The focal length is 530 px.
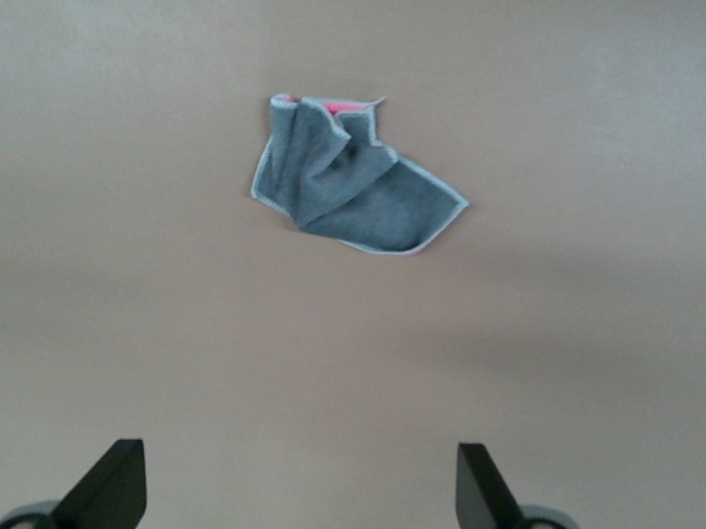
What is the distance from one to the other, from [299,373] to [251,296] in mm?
96

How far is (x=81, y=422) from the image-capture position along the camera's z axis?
22.59 inches

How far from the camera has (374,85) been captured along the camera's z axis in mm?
479

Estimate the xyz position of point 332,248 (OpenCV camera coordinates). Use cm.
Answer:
(-2.0, -1.5, 52.1)

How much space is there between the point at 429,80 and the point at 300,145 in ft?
0.428

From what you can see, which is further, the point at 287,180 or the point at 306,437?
the point at 306,437

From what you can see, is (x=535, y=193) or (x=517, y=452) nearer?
(x=535, y=193)

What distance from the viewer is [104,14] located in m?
0.463

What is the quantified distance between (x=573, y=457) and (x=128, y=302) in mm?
501

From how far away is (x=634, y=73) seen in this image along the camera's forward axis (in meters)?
0.474

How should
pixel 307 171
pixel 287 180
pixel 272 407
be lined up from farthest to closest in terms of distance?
1. pixel 272 407
2. pixel 287 180
3. pixel 307 171

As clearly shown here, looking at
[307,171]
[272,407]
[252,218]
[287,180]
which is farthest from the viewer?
[272,407]

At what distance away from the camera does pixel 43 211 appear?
20.10 inches

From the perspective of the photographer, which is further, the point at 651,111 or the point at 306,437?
the point at 306,437

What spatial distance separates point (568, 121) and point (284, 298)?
31.6 cm

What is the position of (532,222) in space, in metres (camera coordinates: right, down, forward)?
(0.172, -0.040, 0.511)

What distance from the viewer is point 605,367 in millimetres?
550

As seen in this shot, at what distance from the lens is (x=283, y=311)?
53.8 cm

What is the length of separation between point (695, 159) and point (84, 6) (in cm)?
57.3

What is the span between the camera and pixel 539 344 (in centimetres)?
54.4

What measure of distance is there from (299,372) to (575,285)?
11.47 inches

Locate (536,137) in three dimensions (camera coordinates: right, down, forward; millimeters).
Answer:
(169, -117, 490)

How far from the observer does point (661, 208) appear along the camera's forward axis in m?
0.506
